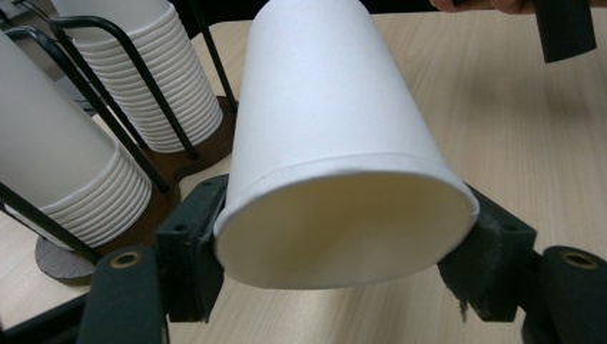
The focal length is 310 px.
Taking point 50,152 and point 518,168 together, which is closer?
point 50,152

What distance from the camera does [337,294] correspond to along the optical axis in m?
0.170

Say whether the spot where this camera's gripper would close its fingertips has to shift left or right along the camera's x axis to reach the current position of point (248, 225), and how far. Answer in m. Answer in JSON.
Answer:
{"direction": "left", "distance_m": 0.021}

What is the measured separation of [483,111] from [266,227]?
247 mm

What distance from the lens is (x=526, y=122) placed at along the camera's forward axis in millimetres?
231

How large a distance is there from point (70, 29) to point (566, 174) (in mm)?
332

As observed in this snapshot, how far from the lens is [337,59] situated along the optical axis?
0.236 feet

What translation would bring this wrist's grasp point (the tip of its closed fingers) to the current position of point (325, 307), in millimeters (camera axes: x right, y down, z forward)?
(2, 65, 53)

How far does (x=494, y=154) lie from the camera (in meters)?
0.217

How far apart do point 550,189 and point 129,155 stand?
0.923 ft

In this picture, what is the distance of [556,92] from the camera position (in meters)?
0.248

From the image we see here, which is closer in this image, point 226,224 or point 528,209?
point 226,224

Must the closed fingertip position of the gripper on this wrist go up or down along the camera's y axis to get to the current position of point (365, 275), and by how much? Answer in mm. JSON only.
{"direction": "down", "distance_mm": 21}

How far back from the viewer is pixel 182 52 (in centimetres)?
23.3

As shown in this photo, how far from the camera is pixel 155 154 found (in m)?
0.271

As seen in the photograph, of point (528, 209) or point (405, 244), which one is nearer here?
point (405, 244)

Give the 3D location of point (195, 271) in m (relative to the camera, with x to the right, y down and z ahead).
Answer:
(-0.024, 0.022, 0.068)

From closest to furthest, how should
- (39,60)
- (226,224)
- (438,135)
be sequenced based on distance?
1. (226,224)
2. (438,135)
3. (39,60)

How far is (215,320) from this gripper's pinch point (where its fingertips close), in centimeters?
11.3

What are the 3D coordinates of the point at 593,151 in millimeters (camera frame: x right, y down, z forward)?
(191, -14, 203)

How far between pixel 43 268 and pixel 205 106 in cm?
16.1

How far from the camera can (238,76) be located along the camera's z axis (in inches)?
14.54

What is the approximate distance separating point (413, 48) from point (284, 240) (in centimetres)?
33.3

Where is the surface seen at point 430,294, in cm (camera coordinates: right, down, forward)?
(6.6, 6.4, 16.1)

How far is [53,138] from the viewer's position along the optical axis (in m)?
0.171

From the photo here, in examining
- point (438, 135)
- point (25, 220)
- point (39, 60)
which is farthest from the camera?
point (39, 60)

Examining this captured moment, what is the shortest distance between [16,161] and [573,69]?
40.3 centimetres
